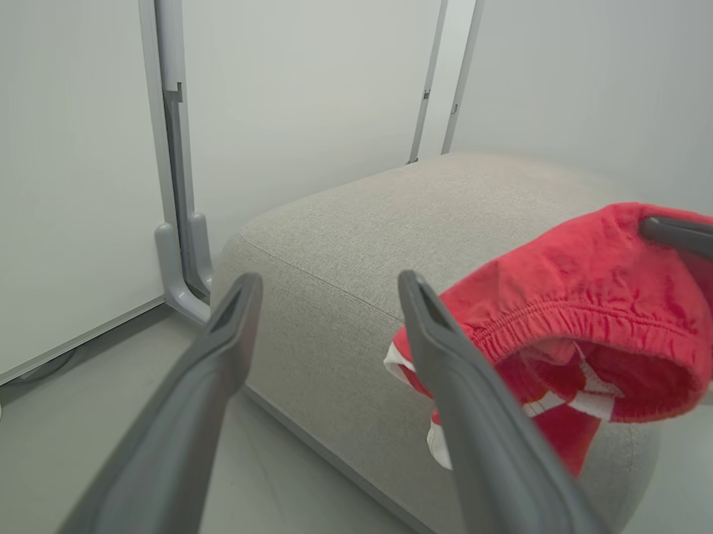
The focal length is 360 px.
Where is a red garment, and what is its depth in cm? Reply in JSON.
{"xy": [610, 323], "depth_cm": 15.1}
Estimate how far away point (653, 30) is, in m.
0.93
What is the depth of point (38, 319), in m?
0.59
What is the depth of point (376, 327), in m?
0.38
